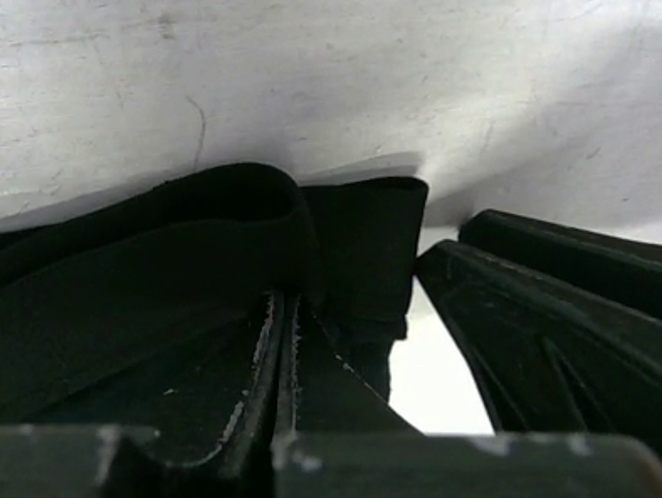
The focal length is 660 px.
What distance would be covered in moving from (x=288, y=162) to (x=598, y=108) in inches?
3.08

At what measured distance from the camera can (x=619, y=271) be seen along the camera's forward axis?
149 mm

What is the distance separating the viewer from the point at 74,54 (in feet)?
0.356

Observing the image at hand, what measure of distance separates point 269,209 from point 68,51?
51 millimetres

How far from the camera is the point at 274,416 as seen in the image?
83 mm

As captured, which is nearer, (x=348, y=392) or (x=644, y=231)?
(x=348, y=392)

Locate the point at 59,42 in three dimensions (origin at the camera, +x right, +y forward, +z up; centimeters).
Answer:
(-4.5, 10.6, 3.4)

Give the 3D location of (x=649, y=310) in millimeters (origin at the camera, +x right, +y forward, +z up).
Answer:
(70, 147, -13)

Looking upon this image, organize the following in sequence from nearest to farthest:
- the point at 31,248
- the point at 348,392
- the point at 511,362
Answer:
the point at 348,392, the point at 31,248, the point at 511,362

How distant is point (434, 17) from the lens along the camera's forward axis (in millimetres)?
126

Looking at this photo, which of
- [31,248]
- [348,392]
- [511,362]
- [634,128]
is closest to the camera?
[348,392]

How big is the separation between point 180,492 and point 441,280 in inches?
4.75

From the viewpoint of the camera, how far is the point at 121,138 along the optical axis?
0.407ft

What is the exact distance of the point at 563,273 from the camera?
0.159 metres

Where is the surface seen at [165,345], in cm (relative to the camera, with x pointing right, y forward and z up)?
(-3.8, 15.0, -2.2)

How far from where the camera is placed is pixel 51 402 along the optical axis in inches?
5.66

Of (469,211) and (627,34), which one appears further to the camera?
(469,211)

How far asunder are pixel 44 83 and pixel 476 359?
0.110 metres

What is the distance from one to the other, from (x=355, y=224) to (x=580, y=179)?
6.8cm

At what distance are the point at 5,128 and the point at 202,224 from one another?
0.132ft

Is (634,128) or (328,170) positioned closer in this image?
(328,170)

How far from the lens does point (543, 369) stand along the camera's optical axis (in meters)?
0.142

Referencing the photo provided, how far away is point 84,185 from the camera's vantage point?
129mm
